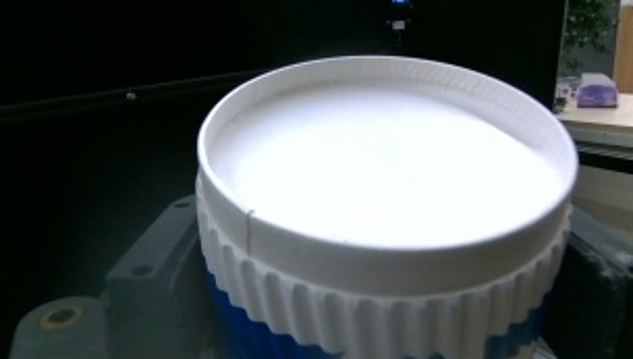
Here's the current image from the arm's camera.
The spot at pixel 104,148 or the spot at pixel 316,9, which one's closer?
The spot at pixel 104,148.
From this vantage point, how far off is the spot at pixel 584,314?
7.4 centimetres.
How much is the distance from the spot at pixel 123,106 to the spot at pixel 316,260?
122.3 centimetres.
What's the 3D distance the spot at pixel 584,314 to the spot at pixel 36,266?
131.9 centimetres.
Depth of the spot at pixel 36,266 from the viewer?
113.9 centimetres.
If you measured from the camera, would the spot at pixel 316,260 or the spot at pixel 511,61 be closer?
The spot at pixel 316,260.
